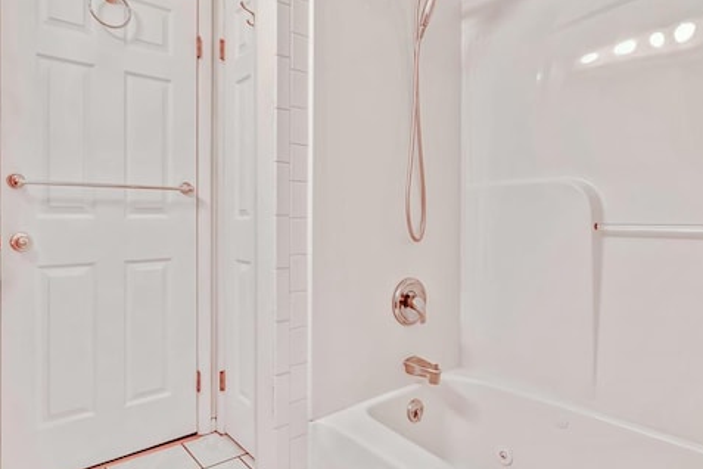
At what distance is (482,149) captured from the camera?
1556mm

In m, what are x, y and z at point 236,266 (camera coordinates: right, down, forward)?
(-0.52, 0.14, 2.01)

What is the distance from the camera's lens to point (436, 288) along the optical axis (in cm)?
156

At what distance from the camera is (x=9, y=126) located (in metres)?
1.59

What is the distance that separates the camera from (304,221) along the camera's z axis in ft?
4.08

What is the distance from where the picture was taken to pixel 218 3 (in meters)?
2.04

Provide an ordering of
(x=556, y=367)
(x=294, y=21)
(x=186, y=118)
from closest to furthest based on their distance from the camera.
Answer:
(x=294, y=21), (x=556, y=367), (x=186, y=118)

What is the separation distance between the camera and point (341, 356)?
1.30 meters

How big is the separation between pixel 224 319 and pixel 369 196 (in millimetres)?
1110

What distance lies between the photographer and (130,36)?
1.83 m

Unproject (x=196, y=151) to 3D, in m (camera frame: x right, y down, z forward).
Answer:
(-0.72, -0.39, 2.03)

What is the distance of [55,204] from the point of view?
1.71 m

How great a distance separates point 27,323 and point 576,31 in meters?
2.13

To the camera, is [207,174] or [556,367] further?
[207,174]

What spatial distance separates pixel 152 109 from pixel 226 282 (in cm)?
84

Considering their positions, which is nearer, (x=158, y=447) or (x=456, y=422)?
(x=456, y=422)

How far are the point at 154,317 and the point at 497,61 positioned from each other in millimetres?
1730

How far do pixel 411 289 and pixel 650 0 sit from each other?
41.3 inches

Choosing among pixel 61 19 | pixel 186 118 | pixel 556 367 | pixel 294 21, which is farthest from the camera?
pixel 186 118

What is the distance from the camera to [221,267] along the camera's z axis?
2091 millimetres

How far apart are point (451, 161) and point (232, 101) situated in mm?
1065

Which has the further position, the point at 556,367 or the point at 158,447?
the point at 158,447

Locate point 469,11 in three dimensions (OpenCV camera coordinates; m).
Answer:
(0.43, -0.81, 1.57)
